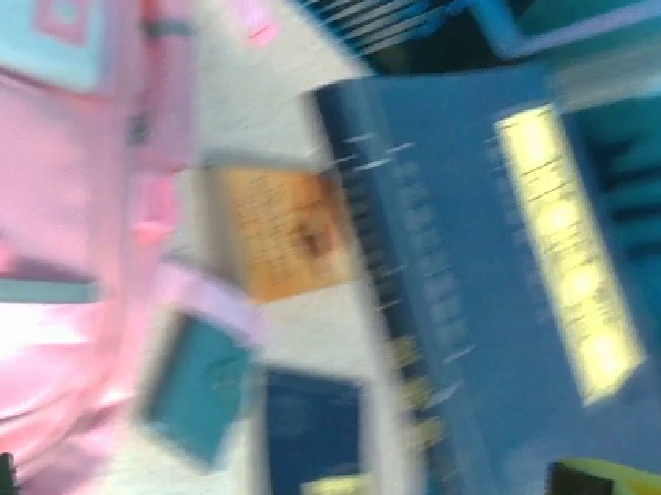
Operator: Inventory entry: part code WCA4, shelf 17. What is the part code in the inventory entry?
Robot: WCA4
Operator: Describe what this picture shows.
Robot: A blurry view of a pale surface holding a large dark blue book-like item with a yellow strip, several smaller flat items in orange, teal and dark blue, and something pink along the left side.
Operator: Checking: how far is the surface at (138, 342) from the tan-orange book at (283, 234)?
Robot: approx. 209 mm
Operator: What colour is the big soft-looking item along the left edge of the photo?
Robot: It is pink.
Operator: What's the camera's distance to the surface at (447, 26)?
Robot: approx. 696 mm
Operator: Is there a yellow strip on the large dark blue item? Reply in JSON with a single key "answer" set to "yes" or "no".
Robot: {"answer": "yes"}
